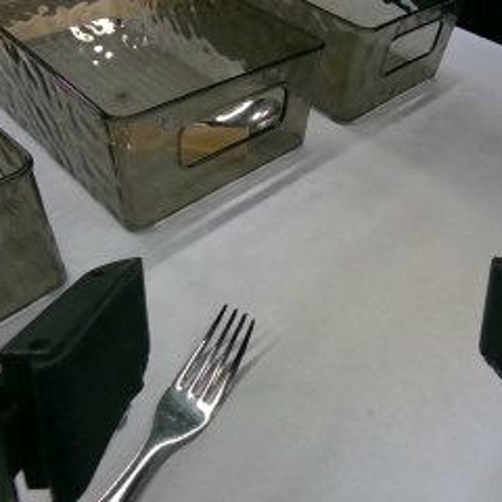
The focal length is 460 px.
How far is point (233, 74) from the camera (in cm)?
35.9
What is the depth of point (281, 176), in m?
0.31
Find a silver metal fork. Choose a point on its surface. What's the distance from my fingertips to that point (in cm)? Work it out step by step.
Where the fingertips would meet: pixel (318, 281), depth ~ 11.4 cm
Silver metal fork: pixel (197, 390), depth ~ 20.4 cm
Ahead = object depth - fingertip depth = 20.4 - 11.4 = 9.0 cm
Right of the fingertips ~ -4.7 cm
Down from the fingertips ~ 5.5 cm
Distance = sqrt(ahead**2 + right**2 + down**2) = sqrt(9.0**2 + (-4.7)**2 + 5.5**2) = 11.5 cm
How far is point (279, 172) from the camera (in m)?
0.32
